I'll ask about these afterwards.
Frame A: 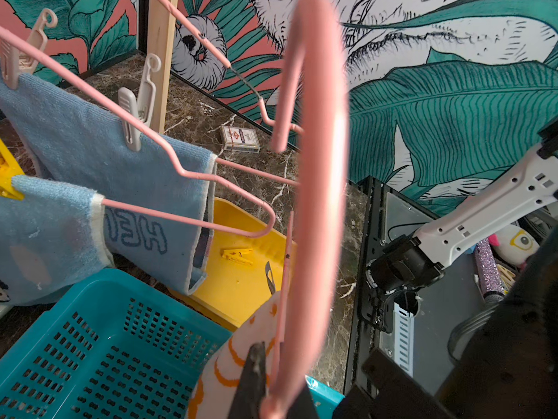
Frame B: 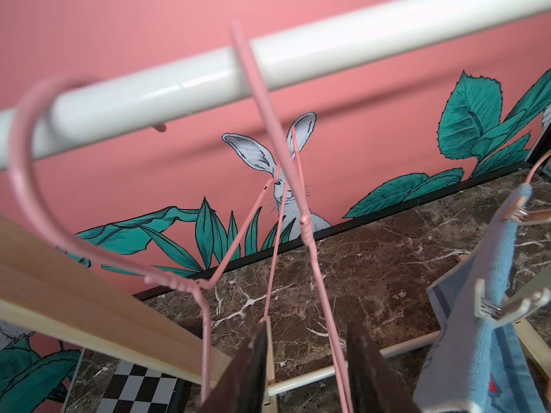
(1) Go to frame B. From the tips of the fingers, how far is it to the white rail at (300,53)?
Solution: 9.4 cm
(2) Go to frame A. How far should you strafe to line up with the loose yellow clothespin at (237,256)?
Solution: Left by 5.0 cm
